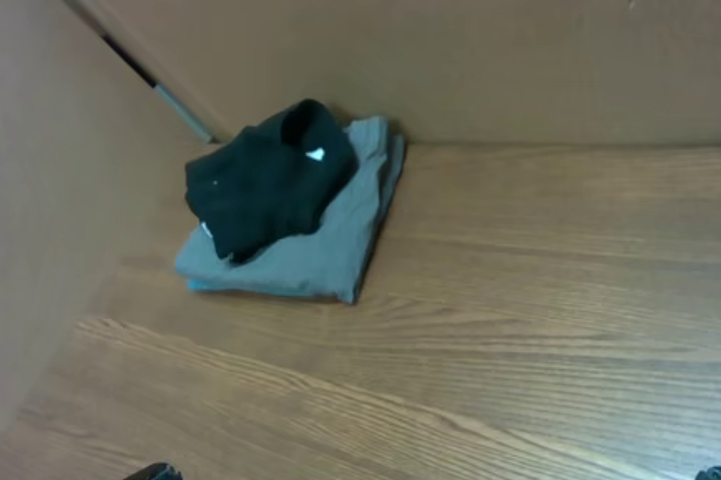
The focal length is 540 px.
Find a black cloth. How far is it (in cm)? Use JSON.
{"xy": [263, 190], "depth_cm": 69.4}
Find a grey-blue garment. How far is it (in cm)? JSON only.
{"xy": [311, 264], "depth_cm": 67.7}
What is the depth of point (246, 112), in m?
0.88
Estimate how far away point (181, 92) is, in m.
0.90
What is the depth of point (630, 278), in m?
0.57
